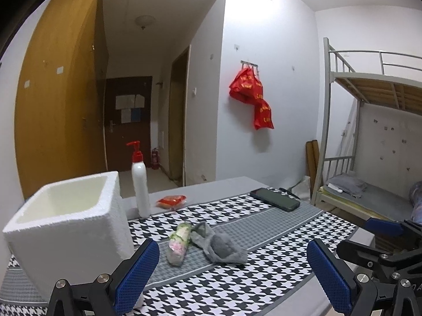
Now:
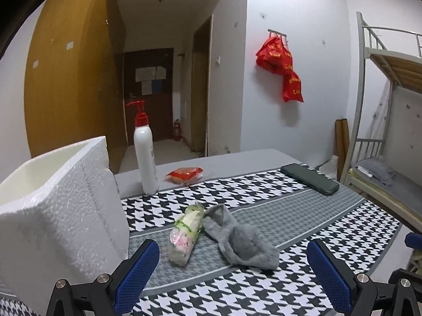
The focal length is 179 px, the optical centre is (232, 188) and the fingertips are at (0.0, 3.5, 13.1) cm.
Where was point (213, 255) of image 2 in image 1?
[200, 257]
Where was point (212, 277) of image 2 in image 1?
[201, 272]
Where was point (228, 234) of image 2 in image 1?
[210, 241]
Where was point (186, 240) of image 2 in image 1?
[180, 247]
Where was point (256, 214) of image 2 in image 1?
[230, 229]
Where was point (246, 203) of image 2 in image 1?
[222, 221]
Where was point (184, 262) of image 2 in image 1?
[179, 263]
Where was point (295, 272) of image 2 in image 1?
[261, 265]
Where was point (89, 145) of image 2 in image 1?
[110, 179]
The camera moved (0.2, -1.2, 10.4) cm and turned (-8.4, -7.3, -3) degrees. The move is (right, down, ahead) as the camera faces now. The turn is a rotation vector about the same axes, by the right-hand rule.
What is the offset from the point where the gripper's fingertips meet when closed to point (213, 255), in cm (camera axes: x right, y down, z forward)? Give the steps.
In image 1: (200, 257)
Lens distortion: too large to triangulate
Depth ≈ 23.7 cm
Right of the camera ≈ -2.7 cm
Down from the camera ≈ 9.4 cm
Offset = (right, down, depth) - fingertips = (-2.7, 9.4, 23.7) - (0.0, 3.5, 13.1) = (-2.7, 5.9, 10.6) cm
If I closed now, would that point be between the fingertips? no
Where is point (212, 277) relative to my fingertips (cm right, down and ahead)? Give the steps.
In image 1: (201, 272)
Lens distortion: significant, but it mostly cancels in the depth
With the camera's turn undone = (201, 272) rotated by (8.4, 7.3, 3) degrees = (222, 240)
Parallax in y = 240 - 277 = -37 px
Pixels from centre = 240 - 188 = 52 px
Depth = (focal length * move down - pixels from centre * move ahead) / parallax = (179 * (-1.2) - 52 * 10.4) / (-37) = (-214.8 - 540.8) / (-37) = -755.6 / (-37) = 20.4 cm
Right of the camera ≈ -2.5 cm
Down from the camera ≈ 11.3 cm
Offset = (right, down, depth) - fingertips = (-2.5, 11.3, 20.4) - (0.0, 3.5, 13.1) = (-2.5, 7.8, 7.3) cm
If I closed now, would that point be between the fingertips? no
